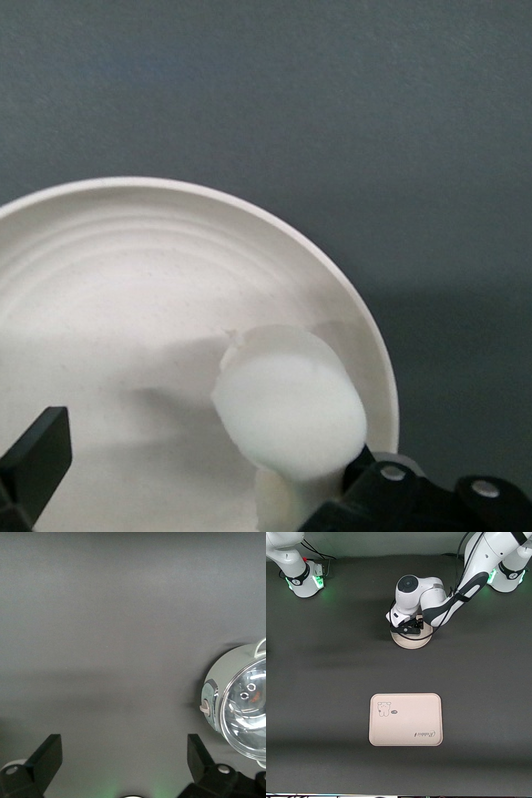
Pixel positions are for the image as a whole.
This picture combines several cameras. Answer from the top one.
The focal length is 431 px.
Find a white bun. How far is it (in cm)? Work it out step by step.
Location: (292, 405)
Edges: (236, 443), (360, 399)
Span in the image = √((360 − 236)² + (443 − 399)²) = 132 px
Real span ≈ 3.7 cm
Distance = focal length × real span / span in the image = 431 × 3.7 / 132 = 12.1 cm
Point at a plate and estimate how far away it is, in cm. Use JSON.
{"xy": [86, 310], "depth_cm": 17.9}
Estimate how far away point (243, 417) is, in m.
0.120
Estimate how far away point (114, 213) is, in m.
0.163
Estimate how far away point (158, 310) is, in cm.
18.0
